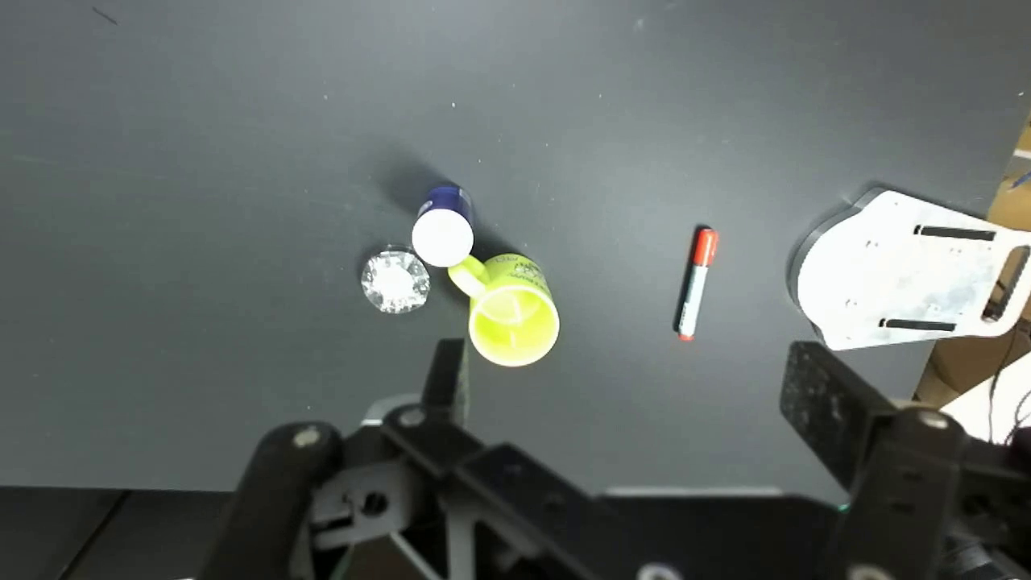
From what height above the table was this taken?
60 centimetres

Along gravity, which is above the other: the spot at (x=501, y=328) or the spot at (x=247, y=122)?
the spot at (x=501, y=328)

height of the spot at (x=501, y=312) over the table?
3 centimetres

